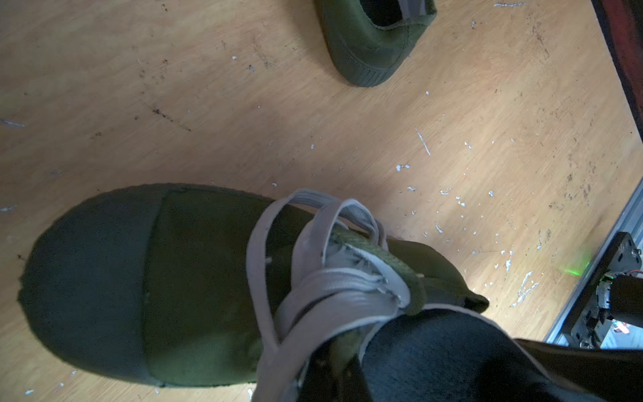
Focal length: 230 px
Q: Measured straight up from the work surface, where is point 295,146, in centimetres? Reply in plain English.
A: It's 0.0 cm up.
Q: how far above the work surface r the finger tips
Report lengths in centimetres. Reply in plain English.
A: The tips are 10.6 cm up.
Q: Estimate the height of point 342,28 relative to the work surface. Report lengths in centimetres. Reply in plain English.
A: It's 4.1 cm up.
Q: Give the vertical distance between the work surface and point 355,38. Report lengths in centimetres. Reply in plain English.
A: It's 4.5 cm up.
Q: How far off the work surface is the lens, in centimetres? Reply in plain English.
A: The camera is at 19.6 cm.
